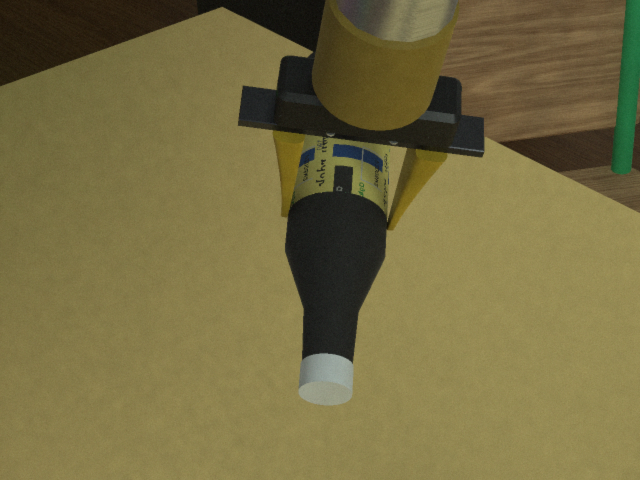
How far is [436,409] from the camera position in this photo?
36.48 inches

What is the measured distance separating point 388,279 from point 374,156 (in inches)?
12.13

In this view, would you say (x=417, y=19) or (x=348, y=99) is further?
(x=348, y=99)

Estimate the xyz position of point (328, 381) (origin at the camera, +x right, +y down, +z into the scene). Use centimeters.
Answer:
(0.5, 7.7, 69.5)

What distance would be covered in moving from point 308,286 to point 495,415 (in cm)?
25.1

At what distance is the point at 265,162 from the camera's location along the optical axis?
1.237m

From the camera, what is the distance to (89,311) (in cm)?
105.0

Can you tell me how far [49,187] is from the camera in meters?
1.220

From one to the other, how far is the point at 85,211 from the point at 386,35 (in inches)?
25.47

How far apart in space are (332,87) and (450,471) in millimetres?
347

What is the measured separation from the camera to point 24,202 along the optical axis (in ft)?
3.935

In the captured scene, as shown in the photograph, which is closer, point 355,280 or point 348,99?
point 348,99

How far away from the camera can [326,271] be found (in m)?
0.727

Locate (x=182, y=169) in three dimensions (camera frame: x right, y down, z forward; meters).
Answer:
(-0.133, -0.068, 1.234)

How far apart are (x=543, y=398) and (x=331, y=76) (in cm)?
39.5

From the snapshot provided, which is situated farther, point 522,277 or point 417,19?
point 522,277

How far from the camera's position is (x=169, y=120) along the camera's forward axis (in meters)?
1.319

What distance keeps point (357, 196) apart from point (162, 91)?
0.672 meters

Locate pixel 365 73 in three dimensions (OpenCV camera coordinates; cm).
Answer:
(2.2, -7.9, 60.8)

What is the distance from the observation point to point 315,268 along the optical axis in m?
0.729

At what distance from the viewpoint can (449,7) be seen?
58.6cm

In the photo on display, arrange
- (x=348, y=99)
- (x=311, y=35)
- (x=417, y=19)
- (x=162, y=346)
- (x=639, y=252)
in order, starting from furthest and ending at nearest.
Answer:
(x=311, y=35), (x=639, y=252), (x=162, y=346), (x=348, y=99), (x=417, y=19)

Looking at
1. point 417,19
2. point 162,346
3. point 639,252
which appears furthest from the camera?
point 639,252
